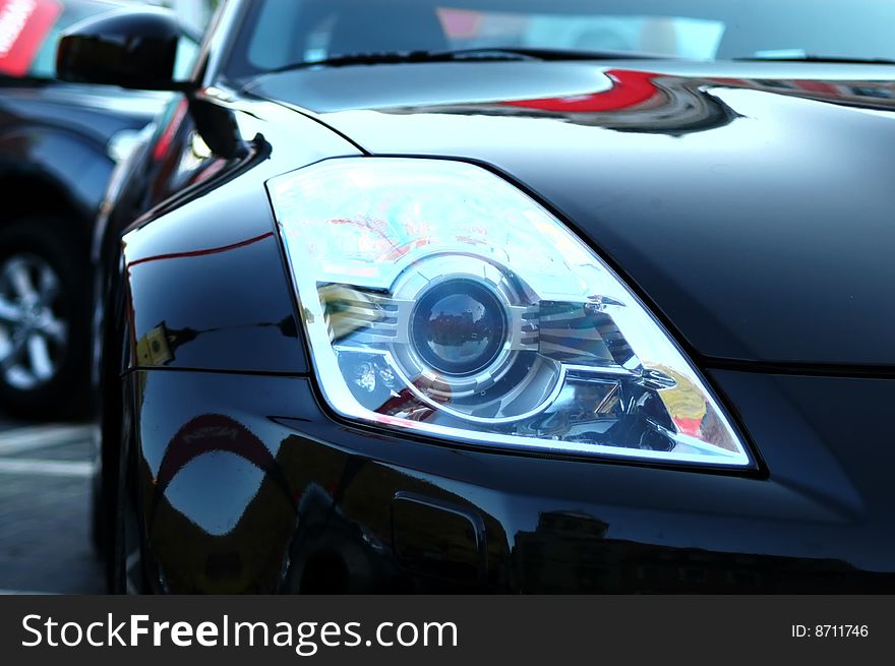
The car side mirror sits 2.59 m from the camera.
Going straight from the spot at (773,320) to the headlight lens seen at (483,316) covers 0.25 m.
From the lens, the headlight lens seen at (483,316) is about 1.57 m away.
